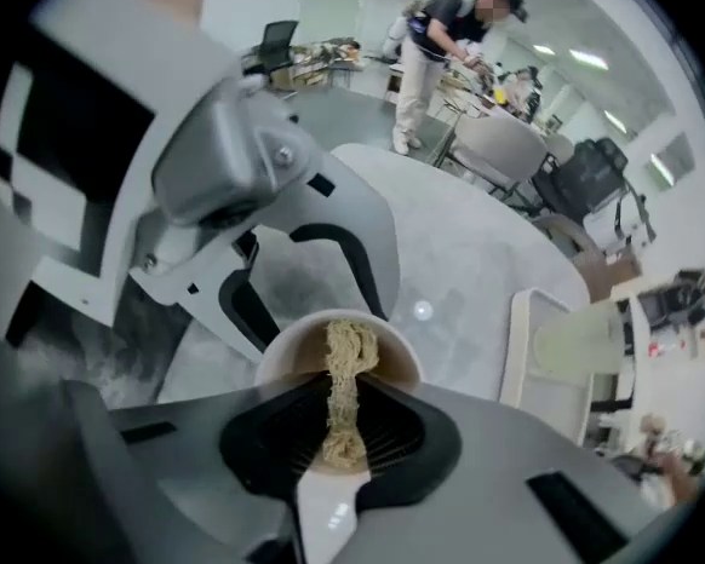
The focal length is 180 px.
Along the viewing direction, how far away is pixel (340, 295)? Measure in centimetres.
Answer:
18 centimetres
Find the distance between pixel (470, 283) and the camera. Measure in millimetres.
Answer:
200 millimetres
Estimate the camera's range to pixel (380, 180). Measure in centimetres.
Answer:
24 centimetres
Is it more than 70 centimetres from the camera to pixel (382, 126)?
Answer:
yes
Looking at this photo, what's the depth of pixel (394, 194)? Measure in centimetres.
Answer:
24 centimetres
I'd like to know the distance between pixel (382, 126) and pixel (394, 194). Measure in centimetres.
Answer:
192 centimetres
